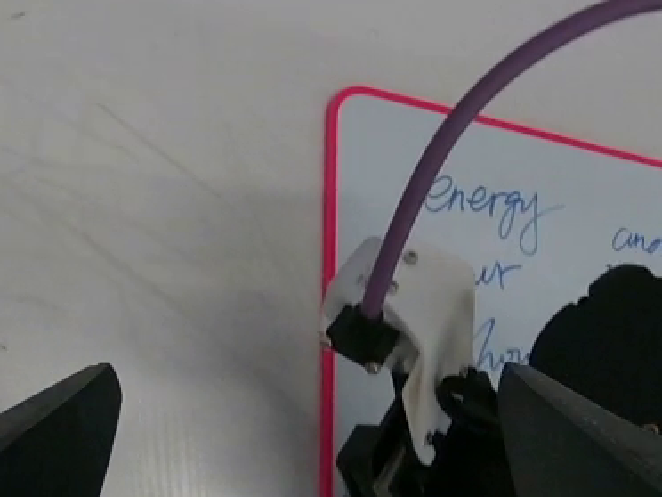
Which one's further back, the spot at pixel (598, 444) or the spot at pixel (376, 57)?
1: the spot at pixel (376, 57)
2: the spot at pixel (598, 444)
1: the spot at pixel (376, 57)
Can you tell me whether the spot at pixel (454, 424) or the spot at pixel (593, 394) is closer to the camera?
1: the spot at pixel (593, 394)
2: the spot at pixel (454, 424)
1: the spot at pixel (593, 394)
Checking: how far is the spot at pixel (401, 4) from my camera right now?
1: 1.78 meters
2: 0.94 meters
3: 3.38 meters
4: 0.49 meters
4: 0.49 meters
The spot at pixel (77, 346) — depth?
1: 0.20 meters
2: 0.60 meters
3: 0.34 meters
3: 0.34 meters
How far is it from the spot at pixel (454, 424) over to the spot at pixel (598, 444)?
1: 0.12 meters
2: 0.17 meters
2: 0.17 meters
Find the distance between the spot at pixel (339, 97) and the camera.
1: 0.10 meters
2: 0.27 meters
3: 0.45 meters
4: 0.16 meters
3: 0.45 meters
